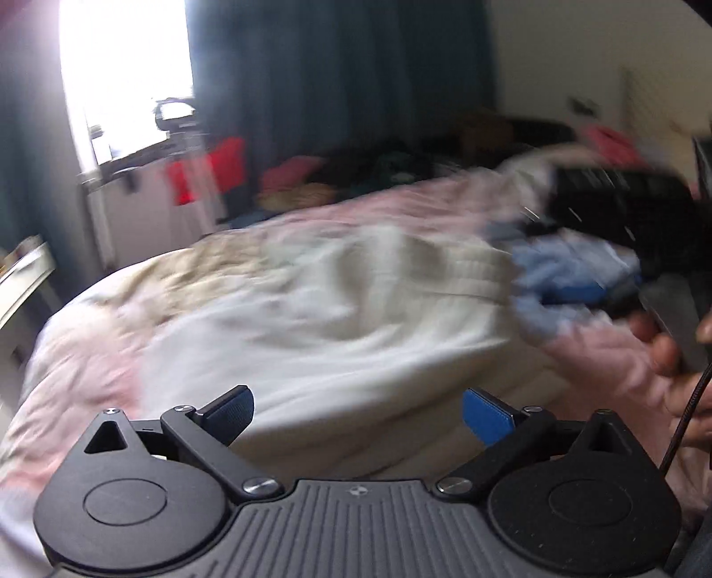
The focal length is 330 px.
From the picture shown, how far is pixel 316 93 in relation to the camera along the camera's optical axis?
1326 mm

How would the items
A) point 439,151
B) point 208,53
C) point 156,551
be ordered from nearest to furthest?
point 156,551, point 208,53, point 439,151

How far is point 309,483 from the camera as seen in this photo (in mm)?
60

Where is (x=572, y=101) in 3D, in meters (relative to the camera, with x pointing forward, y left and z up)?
(1.155, -1.051, 1.039)

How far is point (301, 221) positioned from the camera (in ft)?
2.093

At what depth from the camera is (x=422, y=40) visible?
1261 millimetres

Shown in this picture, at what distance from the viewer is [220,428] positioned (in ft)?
0.350

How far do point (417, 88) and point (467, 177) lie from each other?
3.457 feet

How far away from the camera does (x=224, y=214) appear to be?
1303 mm

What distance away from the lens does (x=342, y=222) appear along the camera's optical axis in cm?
63.2

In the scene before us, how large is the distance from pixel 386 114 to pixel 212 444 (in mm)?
1731

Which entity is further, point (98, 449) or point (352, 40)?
point (352, 40)

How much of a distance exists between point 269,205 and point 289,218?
0.763 m

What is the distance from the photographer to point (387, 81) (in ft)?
4.466

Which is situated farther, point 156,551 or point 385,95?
point 385,95

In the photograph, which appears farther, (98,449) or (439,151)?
(439,151)

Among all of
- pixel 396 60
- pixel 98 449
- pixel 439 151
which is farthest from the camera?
pixel 439 151

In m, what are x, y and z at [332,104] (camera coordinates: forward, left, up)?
(1.378, 0.145, 0.991)

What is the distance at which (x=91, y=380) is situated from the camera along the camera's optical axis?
350mm

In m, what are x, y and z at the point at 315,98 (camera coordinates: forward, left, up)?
(1.341, 0.222, 1.006)

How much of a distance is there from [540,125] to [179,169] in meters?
1.725

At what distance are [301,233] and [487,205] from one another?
400 millimetres

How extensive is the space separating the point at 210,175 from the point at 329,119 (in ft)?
2.186
